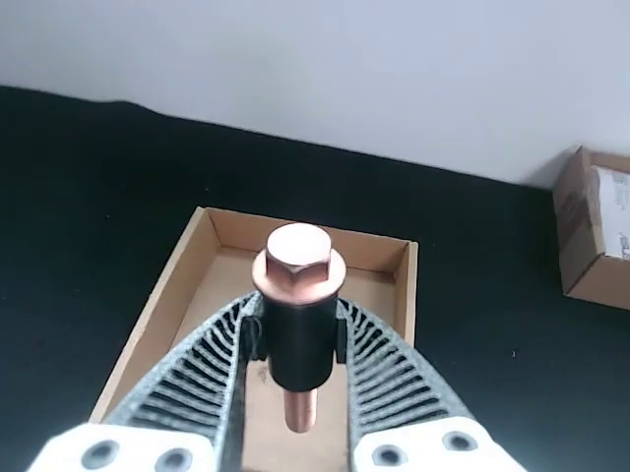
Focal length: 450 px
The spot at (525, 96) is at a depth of 0.339 m.
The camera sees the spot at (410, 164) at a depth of 0.414 m.
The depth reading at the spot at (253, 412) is 0.267 m.
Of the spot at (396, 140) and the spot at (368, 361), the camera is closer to the spot at (368, 361).
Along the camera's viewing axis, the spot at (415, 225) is 0.369 m out.
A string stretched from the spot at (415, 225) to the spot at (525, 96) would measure 0.126 m.
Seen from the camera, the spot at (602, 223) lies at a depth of 0.309 m.
